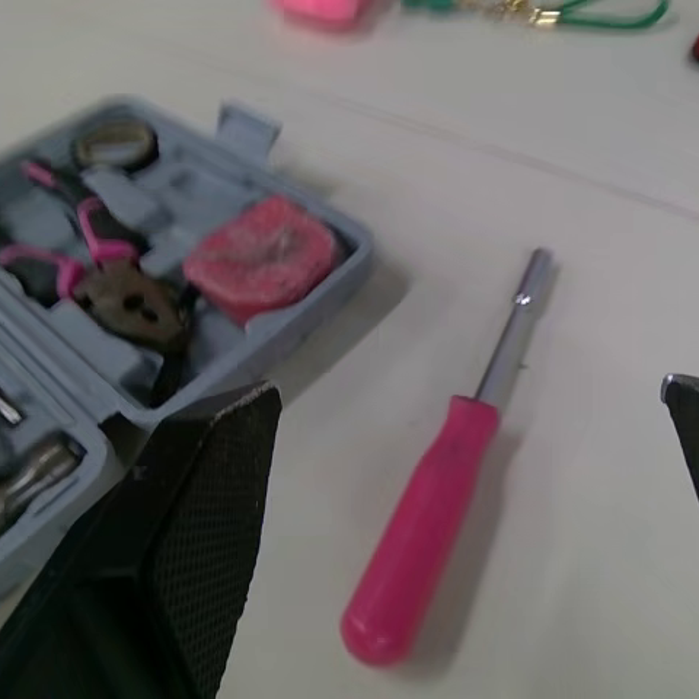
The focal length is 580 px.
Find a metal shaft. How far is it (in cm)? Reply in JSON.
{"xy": [503, 367], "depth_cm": 22.7}
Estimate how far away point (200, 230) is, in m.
0.276
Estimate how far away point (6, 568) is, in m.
0.177
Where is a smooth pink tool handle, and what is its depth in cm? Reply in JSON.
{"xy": [386, 610], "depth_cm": 16.0}
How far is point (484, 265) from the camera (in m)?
0.264
